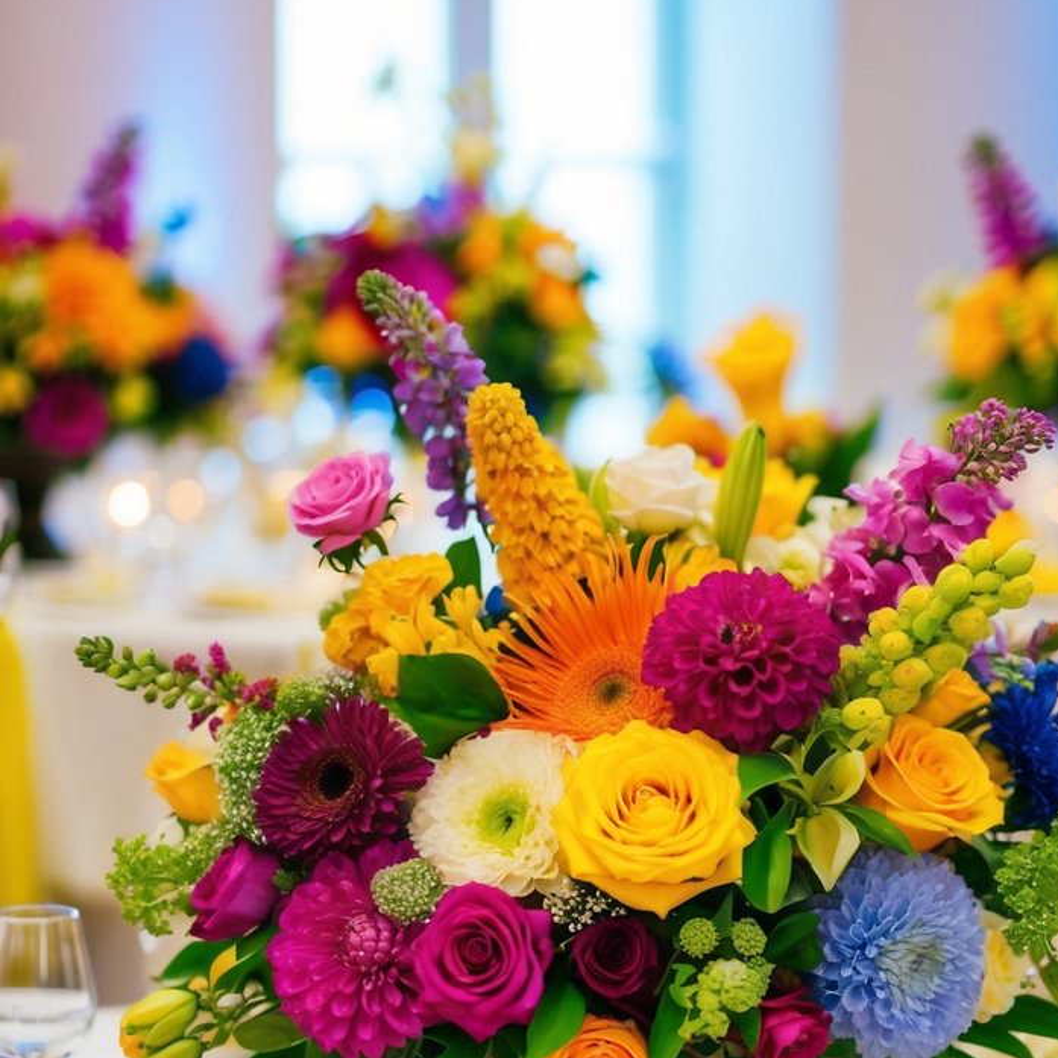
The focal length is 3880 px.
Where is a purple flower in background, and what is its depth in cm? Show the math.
Location: (428, 384)
Endpoints: (381, 269), (465, 524)
Size in the image = √((465 - 381)² + (524 - 269)²) = 268 px
Physical size ≈ 13.8 cm
Depth = focal length × physical size / size in the image = 3880 × 13.8 / 268 = 199.8 cm
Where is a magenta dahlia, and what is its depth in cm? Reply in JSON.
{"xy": [348, 961], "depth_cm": 184.0}
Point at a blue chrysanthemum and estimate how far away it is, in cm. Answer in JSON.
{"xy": [899, 955], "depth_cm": 184.0}
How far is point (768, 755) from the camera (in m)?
1.87
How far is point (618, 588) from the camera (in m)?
1.93
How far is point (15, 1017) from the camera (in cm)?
224.4
